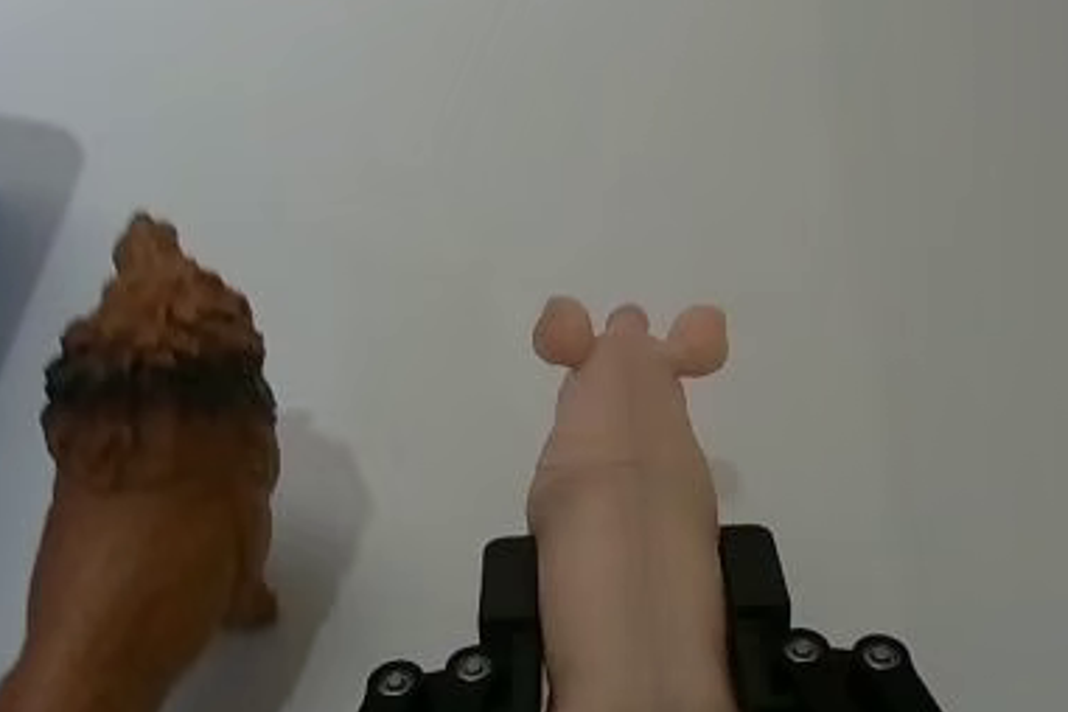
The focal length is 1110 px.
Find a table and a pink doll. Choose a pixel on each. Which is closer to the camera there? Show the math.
Table: pixel (1052, 180), depth ~ 27.8 cm
Pink doll: pixel (623, 463), depth ~ 16.4 cm
Compare the depths: 16.4 < 27.8
Answer: pink doll
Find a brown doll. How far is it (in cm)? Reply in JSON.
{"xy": [155, 548], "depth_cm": 15.3}
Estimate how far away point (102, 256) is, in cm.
24.3
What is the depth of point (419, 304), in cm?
24.3
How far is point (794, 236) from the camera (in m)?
0.26
